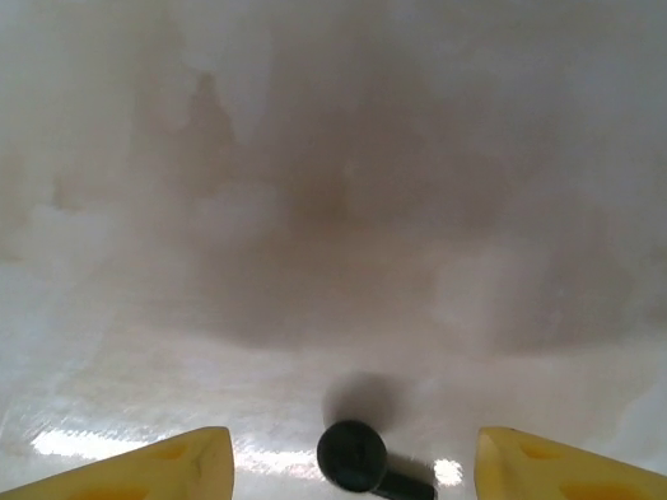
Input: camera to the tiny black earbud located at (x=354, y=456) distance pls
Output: 10.4 cm
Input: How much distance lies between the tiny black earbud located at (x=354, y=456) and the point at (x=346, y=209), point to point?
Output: 5.1 cm
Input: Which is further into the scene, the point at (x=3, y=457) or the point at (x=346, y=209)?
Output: the point at (x=3, y=457)
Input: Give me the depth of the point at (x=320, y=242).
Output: 10.2 cm
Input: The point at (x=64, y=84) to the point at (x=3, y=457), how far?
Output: 9.0 cm
